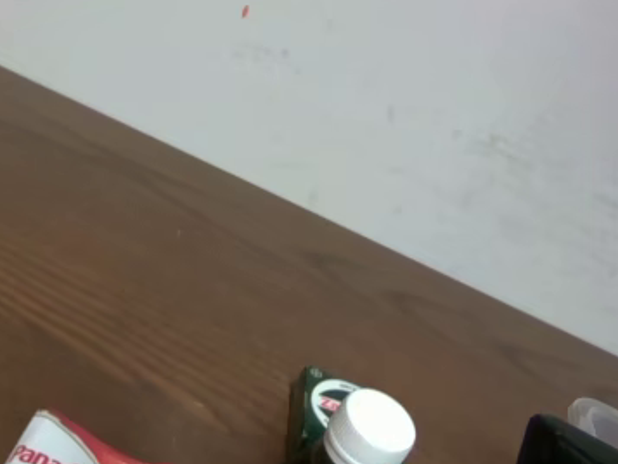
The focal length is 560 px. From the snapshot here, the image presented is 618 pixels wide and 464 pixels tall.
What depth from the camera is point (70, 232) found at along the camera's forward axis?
417mm

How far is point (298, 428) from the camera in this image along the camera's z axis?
0.323m

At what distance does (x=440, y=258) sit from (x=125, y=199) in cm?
33.7

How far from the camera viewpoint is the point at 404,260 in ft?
2.042

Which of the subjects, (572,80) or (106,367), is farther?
(572,80)

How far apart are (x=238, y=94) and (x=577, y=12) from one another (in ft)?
1.042

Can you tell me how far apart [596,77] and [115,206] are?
442mm

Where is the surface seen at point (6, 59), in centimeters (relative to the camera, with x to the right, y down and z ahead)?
(-35.7, -20.4, 62.7)

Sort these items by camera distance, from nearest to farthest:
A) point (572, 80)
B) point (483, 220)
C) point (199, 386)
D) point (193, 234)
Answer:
point (199, 386) < point (193, 234) < point (572, 80) < point (483, 220)

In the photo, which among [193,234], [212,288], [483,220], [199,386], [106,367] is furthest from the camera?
[483,220]

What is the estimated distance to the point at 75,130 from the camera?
22.42 inches

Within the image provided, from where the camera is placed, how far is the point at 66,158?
1.682 feet

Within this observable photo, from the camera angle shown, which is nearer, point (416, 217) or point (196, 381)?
point (196, 381)

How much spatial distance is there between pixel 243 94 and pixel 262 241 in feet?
0.555

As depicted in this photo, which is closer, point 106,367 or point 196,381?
point 106,367

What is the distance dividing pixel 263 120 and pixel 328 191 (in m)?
0.103

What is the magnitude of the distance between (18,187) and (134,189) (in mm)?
107

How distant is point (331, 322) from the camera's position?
0.462m

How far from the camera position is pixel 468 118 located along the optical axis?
56.5 centimetres

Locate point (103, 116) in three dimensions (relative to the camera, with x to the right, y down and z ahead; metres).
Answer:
(-0.236, -0.132, 0.624)

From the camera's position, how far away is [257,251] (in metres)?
0.509

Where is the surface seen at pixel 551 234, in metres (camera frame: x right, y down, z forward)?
(0.240, 0.003, 0.594)

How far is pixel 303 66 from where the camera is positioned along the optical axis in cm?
57.3
